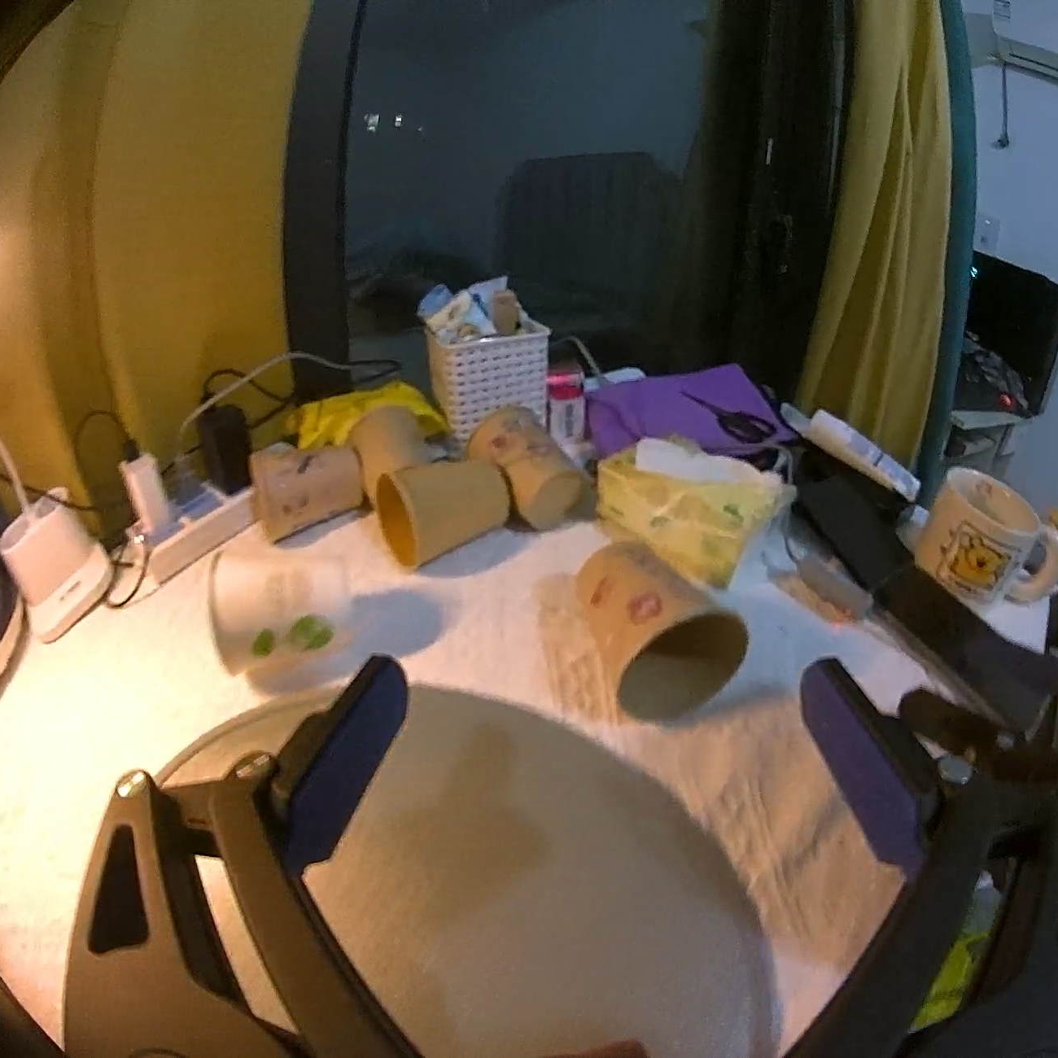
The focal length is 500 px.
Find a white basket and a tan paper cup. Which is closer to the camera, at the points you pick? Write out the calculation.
White basket: pixel (483, 376), depth ≈ 41.8 cm
Tan paper cup: pixel (627, 596), depth ≈ 23.4 cm
Compare the depths: 23.4 < 41.8
Answer: tan paper cup
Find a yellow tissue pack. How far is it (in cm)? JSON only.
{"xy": [700, 526], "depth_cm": 31.9}
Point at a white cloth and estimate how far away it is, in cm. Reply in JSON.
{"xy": [491, 604], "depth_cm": 30.8}
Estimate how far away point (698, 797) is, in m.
0.206
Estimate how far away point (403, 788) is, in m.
0.196
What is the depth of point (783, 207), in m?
0.789
